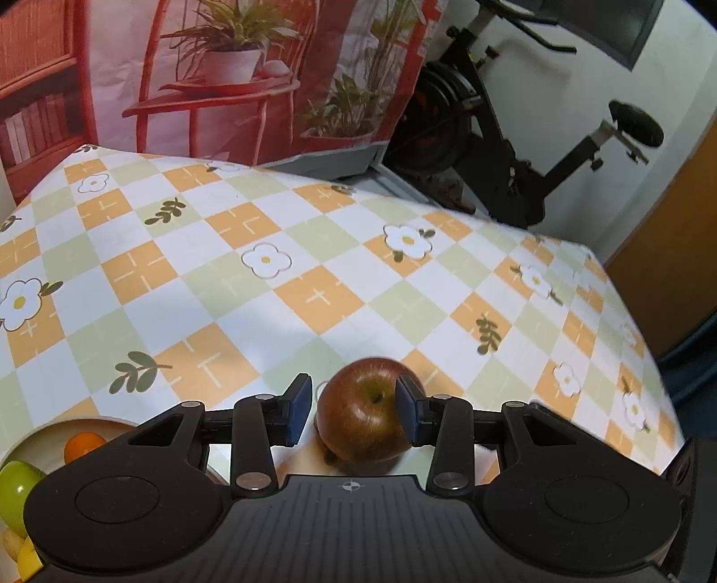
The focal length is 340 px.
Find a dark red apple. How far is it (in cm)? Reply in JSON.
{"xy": [357, 419], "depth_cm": 16.0}
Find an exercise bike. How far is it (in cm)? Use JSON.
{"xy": [434, 138], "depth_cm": 117.2}
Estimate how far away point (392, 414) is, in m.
0.163
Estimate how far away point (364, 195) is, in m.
0.395
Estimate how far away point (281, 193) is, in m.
0.353
